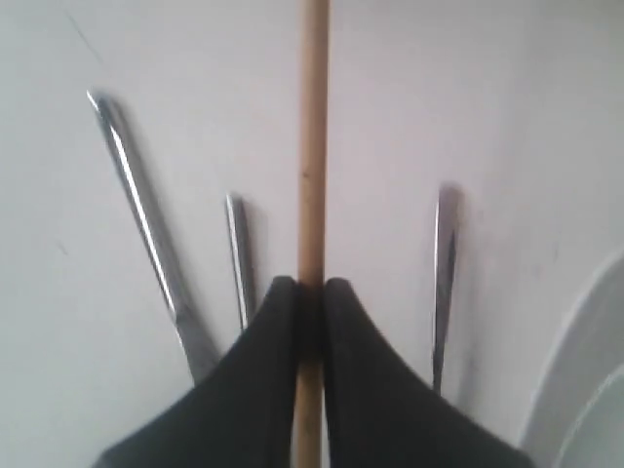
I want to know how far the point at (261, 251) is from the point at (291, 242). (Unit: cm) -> 1.5 centimeters.
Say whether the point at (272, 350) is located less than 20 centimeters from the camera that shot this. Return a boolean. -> True
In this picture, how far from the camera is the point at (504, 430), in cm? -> 20.5 centimeters.
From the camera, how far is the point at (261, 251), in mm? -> 231 millimeters.
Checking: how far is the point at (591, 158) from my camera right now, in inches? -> 8.9 inches.
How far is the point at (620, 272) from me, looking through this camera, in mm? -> 213 millimeters.
